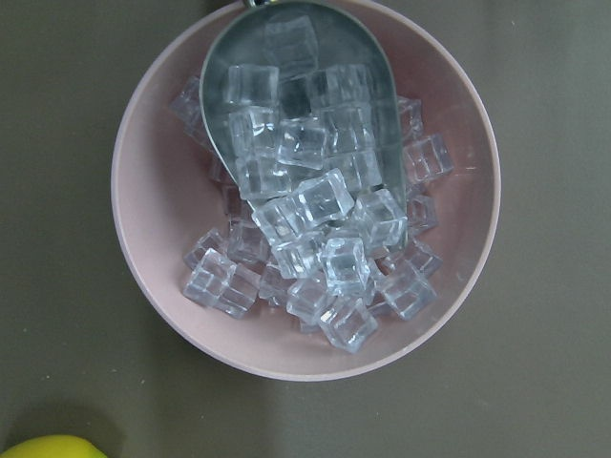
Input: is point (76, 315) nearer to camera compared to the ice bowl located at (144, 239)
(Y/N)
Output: N
